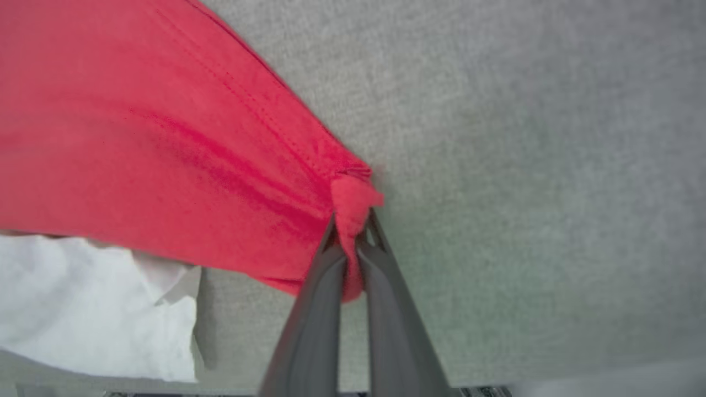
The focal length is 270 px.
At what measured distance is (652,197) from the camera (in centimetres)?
8.4

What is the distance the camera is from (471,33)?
0.304 ft

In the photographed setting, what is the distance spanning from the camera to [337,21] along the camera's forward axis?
0.342ft

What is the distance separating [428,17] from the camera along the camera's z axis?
0.096 m

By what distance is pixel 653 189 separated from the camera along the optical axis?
84mm

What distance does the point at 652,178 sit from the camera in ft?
0.275

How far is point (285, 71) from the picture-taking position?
11.3cm

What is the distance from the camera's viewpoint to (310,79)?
0.112 metres

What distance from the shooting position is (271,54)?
0.113 metres

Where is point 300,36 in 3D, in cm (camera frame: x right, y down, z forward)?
(-2.1, -6.5, 10.9)
